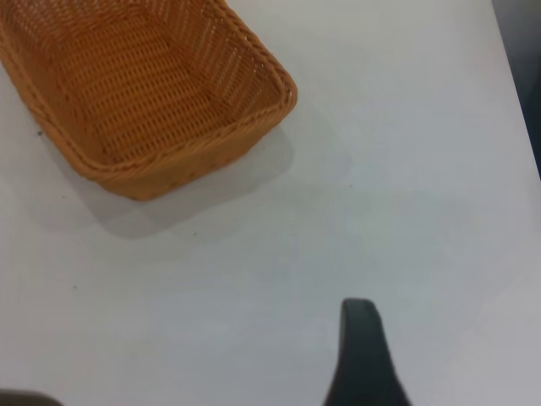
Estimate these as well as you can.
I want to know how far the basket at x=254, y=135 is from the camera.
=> ~43.8 centimetres
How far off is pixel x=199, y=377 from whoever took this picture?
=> ~41.2 centimetres
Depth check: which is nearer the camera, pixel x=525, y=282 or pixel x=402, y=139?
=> pixel x=525, y=282
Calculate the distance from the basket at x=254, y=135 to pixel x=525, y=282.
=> ~28.4 centimetres
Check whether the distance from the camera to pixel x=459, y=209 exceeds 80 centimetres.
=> no
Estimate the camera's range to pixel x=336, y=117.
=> ~56.2 centimetres
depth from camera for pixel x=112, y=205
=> ~48.4 centimetres
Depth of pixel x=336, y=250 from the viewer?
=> ~47.9 centimetres
